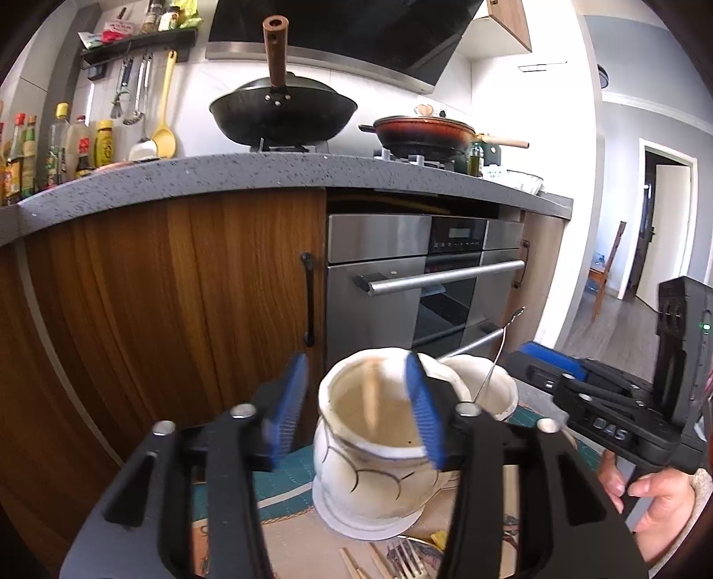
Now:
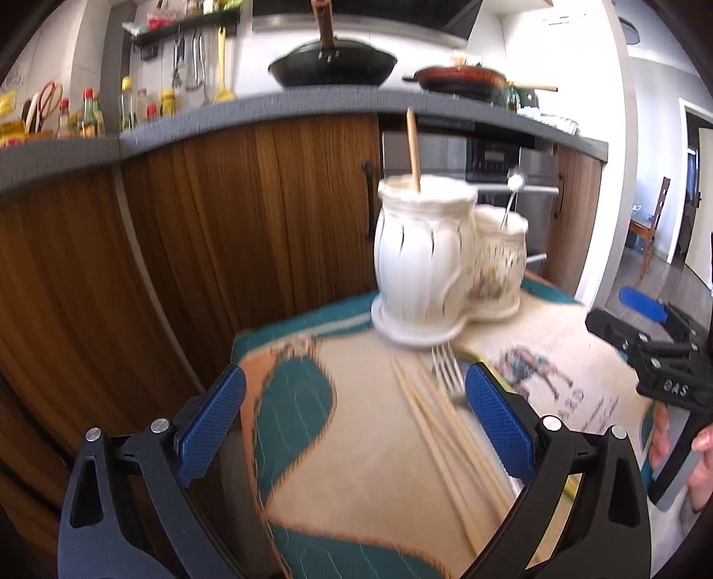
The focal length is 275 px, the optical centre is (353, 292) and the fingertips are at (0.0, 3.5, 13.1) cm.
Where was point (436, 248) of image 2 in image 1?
[402, 493]
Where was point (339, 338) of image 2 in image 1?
[277, 519]
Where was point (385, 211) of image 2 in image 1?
[329, 440]
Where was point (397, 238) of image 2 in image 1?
[347, 480]
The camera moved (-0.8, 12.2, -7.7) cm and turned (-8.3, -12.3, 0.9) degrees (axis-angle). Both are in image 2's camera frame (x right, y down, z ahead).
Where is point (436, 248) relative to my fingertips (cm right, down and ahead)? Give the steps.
In image 1: (402, 493)
Lens distortion: too large to triangulate
Estimated depth ≈ 19.9 cm
Right of the camera ≈ 6.3 cm
Down from the camera ≈ -3.3 cm
Offset = (right, down, depth) - fingertips = (6.3, -3.3, 19.9) - (0.0, 3.5, 13.1) = (6.3, -6.8, 6.8) cm
Is that point where the fingertips would close? no
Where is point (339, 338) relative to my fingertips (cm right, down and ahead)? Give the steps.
In image 1: (277, 519)
Lens distortion: too large to triangulate
Estimated depth ≈ 28.2 cm
Right of the camera = (x - centre x) × depth / focal length = (339 - 353) × 28.2 / 275 = -1.4 cm
Down from the camera = (y - centre y) × depth / focal length = (338 - 292) × 28.2 / 275 = 4.7 cm
Offset = (right, down, depth) - fingertips = (-1.4, 4.7, 28.2) - (0.0, 3.5, 13.1) = (-1.4, 1.2, 15.1) cm
Is that point where the fingertips would close? no
